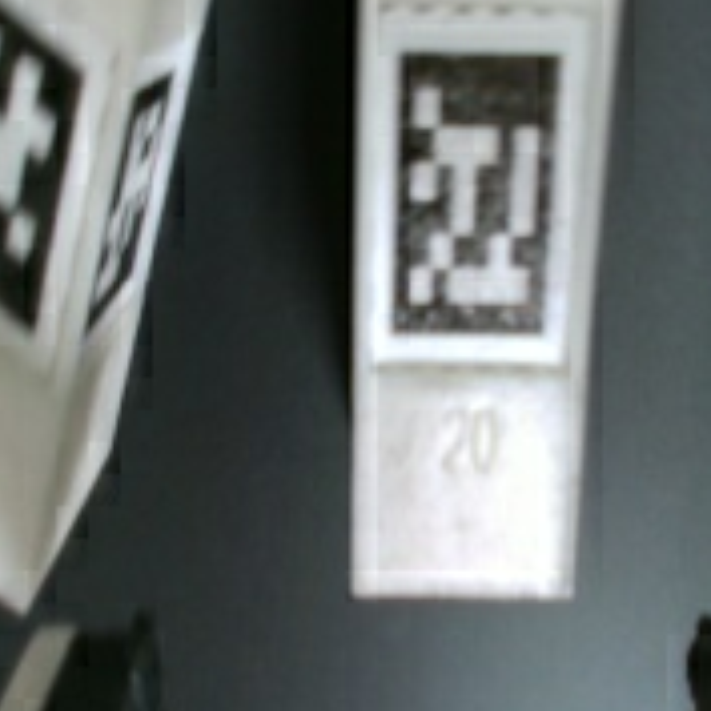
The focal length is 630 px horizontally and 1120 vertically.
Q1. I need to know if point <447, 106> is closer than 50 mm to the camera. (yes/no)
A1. no

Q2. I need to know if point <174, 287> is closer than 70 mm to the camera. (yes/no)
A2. no

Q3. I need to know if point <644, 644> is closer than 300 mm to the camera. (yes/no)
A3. yes

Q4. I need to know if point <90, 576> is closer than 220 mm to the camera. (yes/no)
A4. yes

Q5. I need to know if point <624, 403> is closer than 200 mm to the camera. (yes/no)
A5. yes

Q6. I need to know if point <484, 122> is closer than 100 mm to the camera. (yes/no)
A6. yes

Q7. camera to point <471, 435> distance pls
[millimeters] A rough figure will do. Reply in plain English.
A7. Roughly 81 mm.

